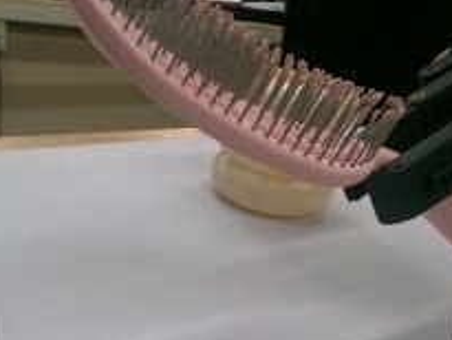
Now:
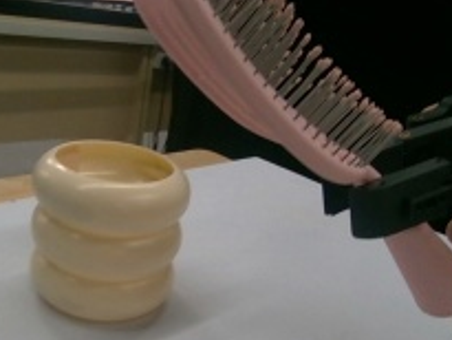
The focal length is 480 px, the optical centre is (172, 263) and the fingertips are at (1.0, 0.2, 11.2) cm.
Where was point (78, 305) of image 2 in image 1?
[257, 196]
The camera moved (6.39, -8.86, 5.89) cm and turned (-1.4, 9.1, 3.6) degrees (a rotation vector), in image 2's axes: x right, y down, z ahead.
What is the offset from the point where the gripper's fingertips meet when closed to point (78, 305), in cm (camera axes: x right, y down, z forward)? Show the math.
Same point in image 1: (257, 196)
Lens distortion: small
With the camera's turn undone = (257, 196) rotated by (1.4, -9.1, -3.6) degrees = (175, 182)
Parallax in y = 182 − 305 = -123 px
Pixels from centre = 182 − 263 = -81 px
Depth = (focal length × move down − pixels from centre × move ahead) / parallax = (480 × (-8.86) − (-81) × 5.89) / (-123) = (-4252.8 − (-477.09)) / (-123) = -3775.71 / (-123) = 30.7 cm
Right of the camera = (x − centre x) × depth / focal length = (78 − 172) × 30.7 / 480 = -6.0 cm
Down from the camera = (y − centre y) × depth / focal length = (305 − 263) × 30.7 / 480 = 2.7 cm
Offset = (right, down, depth) − fingertips = (-6.0, 2.7, 30.7) − (1.0, 0.2, 11.2) = (-7.0, 2.5, 19.5) cm
Between the fingers? no
